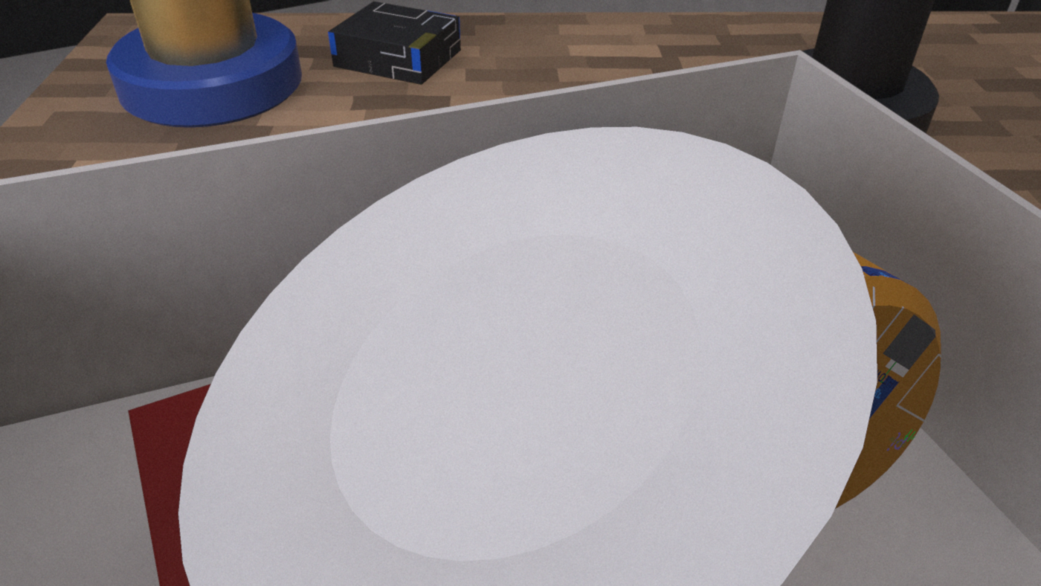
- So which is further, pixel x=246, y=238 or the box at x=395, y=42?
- The box at x=395, y=42
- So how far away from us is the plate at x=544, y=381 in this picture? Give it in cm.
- 22.7 cm
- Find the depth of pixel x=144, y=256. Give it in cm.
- 32.6 cm
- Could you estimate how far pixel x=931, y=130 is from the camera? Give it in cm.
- 57.0 cm
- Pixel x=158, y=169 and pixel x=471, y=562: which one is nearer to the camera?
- Pixel x=471, y=562
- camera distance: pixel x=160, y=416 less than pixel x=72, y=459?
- Yes
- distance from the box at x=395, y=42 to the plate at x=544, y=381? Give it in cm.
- 44.6 cm
